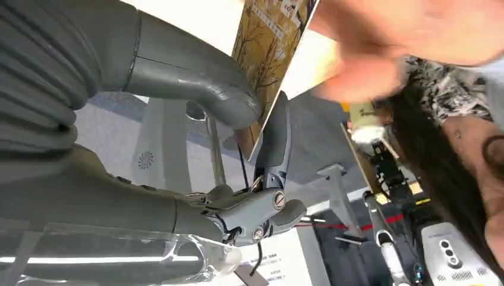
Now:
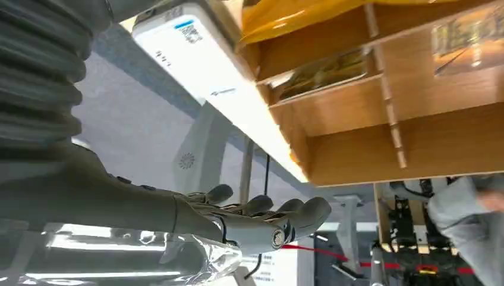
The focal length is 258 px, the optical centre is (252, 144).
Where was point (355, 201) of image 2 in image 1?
[337, 169]
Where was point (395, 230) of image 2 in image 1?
[381, 174]
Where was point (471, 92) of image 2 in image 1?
out of view
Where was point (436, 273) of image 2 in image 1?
[430, 199]
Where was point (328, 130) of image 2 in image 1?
out of view
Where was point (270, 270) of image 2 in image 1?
[279, 267]
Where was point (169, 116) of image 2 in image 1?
[120, 131]
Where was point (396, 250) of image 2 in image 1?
[388, 191]
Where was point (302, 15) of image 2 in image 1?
out of view
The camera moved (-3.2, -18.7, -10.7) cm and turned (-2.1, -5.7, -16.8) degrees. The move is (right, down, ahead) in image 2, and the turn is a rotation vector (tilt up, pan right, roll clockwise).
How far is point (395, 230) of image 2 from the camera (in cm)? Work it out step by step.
Same point in image 1: (381, 174)
Lens distortion: small
With the camera's turn undone = (381, 174) rotated by (2.1, 5.7, 16.8) degrees = (400, 207)
Parallax in y = 207 - 230 = -23 px
Pixels from centre = 207 - 144 = 63 px
Depth = (focal length * move down - pixels from centre * move ahead) / parallax = (258 * (-18.7) - 63 * (-10.7)) / (-23) = (-4824.6 - (-674.1)) / (-23) = -4150.5 / (-23) = 180.5 cm
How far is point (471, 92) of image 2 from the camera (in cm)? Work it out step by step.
Same point in image 1: out of view, so can't triangulate
Depth by eye ≈ 22.1 cm
